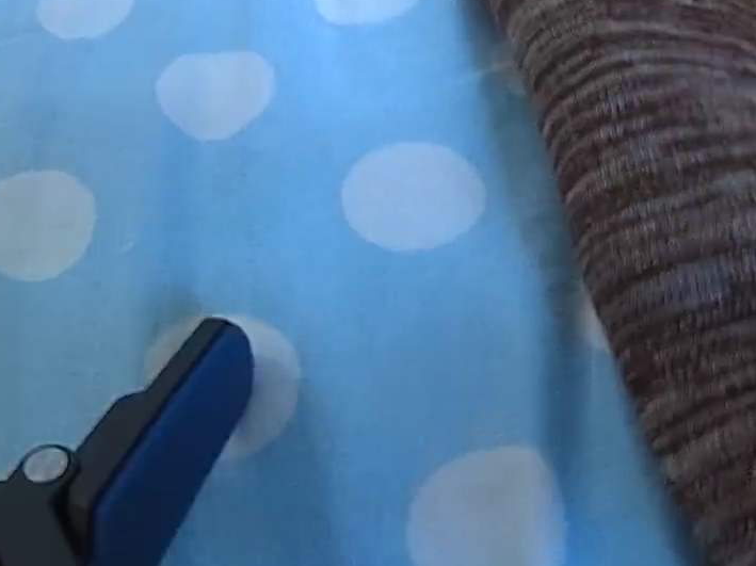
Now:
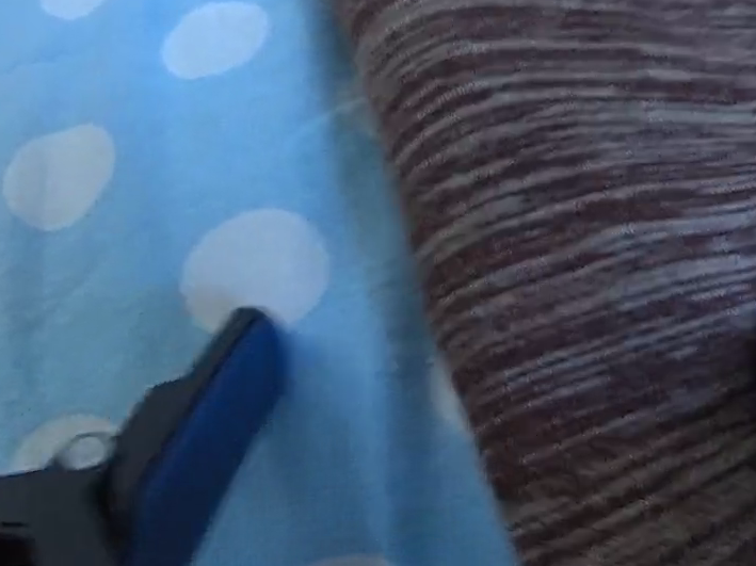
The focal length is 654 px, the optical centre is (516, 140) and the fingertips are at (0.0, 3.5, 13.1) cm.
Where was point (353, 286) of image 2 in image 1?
[505, 217]
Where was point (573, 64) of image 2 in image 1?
[693, 48]
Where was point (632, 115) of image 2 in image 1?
[741, 94]
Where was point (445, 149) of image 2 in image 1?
[595, 107]
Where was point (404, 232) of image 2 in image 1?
[554, 176]
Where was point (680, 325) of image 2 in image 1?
out of view
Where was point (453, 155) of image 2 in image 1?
[603, 111]
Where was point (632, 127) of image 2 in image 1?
[741, 102]
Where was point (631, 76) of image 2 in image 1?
[737, 64]
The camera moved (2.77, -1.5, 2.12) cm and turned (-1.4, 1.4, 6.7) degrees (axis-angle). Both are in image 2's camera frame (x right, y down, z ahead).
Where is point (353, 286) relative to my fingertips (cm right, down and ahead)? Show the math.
Match in image 1: (505, 217)
Lens distortion: small
Without the rotation = (505, 217) rotated by (1.4, -1.4, -6.7) degrees = (497, 203)
Parallax in x = 497 - 353 = 144 px
Pixels from centre = 497 - 516 = -19 px
Depth = (focal length × move right - pixels from centre × move ahead) / parallax = (654 × 2.77 - (-19) × 2.12) / 144 = (1811.58 - (-40.28)) / 144 = 1851.86 / 144 = 12.9 cm
Right of the camera ≈ -3.3 cm
Down from the camera ≈ 3.0 cm
Offset = (right, down, depth) - fingertips = (-3.3, 3.0, 12.9) - (0.0, 3.5, 13.1) = (-3.3, -0.5, -0.2) cm
Would the fingertips close on that exact spot? maybe
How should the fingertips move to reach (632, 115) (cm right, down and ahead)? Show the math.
Match in image 1: (741, 94)
Lens distortion: too large to triangulate
Estimated depth ≈ 13.1 cm
Right of the camera = (x - centre x) × depth / focal length = (632 - 516) × 13.1 / 654 = 2.3 cm
Down from the camera = (y - centre y) × depth / focal length = (115 - 140) × 13.1 / 654 = -0.5 cm
Offset = (right, down, depth) - fingertips = (2.3, -0.5, 13.1) - (0.0, 3.5, 13.1) = (2.3, -4.0, 0.0) cm
Would the fingertips close on that exact spot? no
